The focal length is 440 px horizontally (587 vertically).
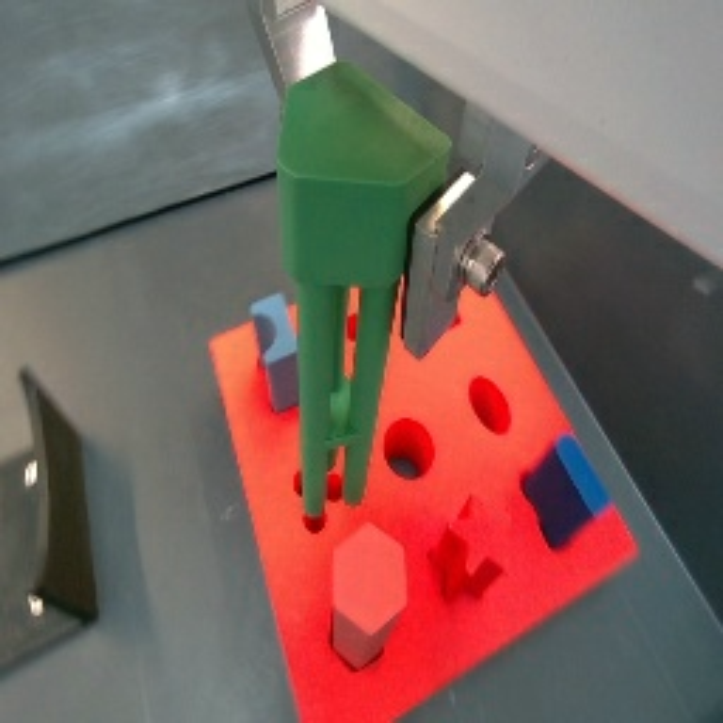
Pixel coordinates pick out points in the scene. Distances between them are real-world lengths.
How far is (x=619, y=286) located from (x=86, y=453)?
1.449 ft

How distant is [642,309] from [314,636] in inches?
11.78

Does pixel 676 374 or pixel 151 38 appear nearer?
pixel 676 374

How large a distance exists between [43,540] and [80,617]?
5.1 centimetres

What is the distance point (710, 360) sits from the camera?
301 millimetres

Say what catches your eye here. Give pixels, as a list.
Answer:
- board [504,580]

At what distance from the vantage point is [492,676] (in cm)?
29.9

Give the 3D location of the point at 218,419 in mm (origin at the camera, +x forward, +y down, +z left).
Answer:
(371, 37, 113)

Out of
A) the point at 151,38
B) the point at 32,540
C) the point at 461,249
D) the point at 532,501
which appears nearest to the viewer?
the point at 461,249

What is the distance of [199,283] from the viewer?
0.43 metres

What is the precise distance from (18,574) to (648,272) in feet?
1.60

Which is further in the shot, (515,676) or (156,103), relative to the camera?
(156,103)

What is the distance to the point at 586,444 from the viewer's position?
0.37 m

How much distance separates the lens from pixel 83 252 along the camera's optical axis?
1.448 ft

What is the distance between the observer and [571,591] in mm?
275

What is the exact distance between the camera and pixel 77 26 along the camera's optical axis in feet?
1.39

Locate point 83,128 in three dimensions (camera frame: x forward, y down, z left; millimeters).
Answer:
(432, -173, 267)

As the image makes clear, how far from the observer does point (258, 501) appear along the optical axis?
0.29m
